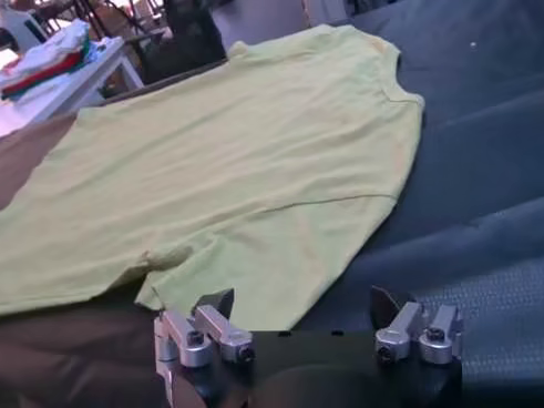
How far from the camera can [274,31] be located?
11.004 ft

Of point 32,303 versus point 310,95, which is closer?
point 32,303

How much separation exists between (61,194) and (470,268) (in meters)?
0.510

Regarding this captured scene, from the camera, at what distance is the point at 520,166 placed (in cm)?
26.6

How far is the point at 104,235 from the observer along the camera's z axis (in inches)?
15.70

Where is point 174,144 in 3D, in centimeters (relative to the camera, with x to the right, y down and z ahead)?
(-13.1, -7.9, 49.7)

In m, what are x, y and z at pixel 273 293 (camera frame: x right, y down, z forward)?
(0.001, 0.065, 0.266)

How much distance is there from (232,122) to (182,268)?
0.241 metres

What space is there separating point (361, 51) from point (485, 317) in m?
0.401

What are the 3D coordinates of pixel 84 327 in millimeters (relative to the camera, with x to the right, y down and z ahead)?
(-162, 107, 318)

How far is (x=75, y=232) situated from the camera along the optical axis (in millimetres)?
424

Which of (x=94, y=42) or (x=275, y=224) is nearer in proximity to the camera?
(x=275, y=224)

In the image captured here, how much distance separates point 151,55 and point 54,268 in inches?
69.75

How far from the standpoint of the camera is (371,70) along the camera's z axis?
0.447 meters

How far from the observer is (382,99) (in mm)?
394

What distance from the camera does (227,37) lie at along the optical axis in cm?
375.4

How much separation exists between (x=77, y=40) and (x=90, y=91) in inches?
5.87

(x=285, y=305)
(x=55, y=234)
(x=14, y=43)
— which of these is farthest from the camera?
(x=14, y=43)

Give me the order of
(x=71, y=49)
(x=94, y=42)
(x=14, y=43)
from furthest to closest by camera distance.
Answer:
(x=14, y=43) → (x=94, y=42) → (x=71, y=49)

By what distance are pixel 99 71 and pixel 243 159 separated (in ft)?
3.085

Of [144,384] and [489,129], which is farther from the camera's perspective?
[489,129]

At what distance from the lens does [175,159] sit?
0.467 meters

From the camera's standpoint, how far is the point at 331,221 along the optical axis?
0.293 metres
